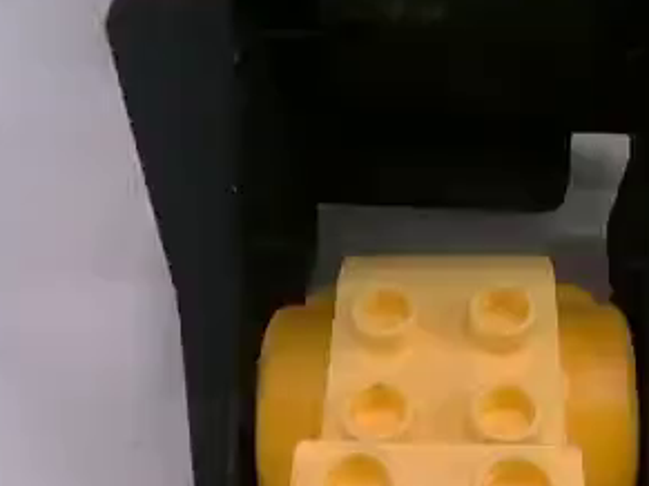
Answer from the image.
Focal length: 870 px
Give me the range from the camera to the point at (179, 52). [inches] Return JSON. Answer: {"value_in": 5.2}
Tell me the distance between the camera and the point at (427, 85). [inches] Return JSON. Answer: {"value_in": 6.2}
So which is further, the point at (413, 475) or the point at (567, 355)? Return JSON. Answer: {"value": "point at (567, 355)"}
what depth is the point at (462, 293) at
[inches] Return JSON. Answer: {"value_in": 4.7}
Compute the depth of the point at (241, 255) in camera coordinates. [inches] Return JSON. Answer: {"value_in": 5.1}
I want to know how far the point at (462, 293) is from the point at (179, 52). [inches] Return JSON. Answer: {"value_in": 2.1}
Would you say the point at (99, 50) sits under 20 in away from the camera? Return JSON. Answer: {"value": true}
